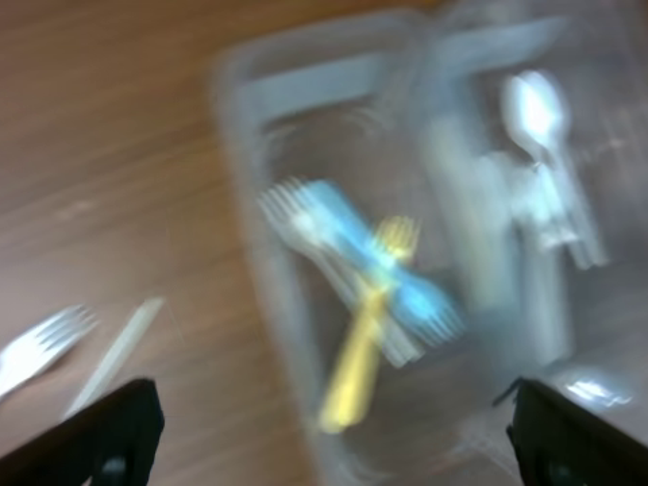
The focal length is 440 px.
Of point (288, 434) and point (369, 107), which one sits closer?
point (288, 434)

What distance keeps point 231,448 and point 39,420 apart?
13.8 cm

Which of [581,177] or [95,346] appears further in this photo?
[581,177]

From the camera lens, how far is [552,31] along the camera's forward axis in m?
0.372

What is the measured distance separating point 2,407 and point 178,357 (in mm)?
127

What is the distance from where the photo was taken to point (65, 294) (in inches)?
12.94

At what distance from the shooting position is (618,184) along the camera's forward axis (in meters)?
0.356

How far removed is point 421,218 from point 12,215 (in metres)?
0.312

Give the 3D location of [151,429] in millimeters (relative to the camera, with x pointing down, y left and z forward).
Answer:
(40, 37, 94)

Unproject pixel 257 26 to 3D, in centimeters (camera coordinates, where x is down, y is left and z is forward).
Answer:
(-17.9, 5.5, 36.2)

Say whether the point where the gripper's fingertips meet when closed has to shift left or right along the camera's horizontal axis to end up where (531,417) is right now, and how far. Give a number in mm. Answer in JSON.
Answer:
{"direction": "right", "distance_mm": 39}

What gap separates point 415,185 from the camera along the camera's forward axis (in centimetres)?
34.9

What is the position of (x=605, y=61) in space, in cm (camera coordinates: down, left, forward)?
(-15.9, -24.6, 37.1)

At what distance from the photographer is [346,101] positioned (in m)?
0.356

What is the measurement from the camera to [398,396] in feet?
1.074

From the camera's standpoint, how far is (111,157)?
1.127 ft

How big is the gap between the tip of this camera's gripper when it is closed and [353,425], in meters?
0.251

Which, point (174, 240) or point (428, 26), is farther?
point (428, 26)

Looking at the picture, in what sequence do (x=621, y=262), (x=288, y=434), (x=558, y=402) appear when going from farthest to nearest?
(x=621, y=262) → (x=288, y=434) → (x=558, y=402)

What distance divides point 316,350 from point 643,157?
1.046 feet

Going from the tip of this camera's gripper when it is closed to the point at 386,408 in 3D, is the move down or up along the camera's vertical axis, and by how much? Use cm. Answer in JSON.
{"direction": "down", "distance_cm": 9.0}

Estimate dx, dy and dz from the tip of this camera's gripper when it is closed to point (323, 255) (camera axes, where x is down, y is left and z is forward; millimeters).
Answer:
(-24, 3, 244)

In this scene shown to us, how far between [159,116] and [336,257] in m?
0.178

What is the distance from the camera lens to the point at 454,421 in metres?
0.327

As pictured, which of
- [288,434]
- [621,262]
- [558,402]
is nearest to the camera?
[558,402]

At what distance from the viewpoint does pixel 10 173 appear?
339 mm

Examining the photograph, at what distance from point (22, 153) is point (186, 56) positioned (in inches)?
5.78
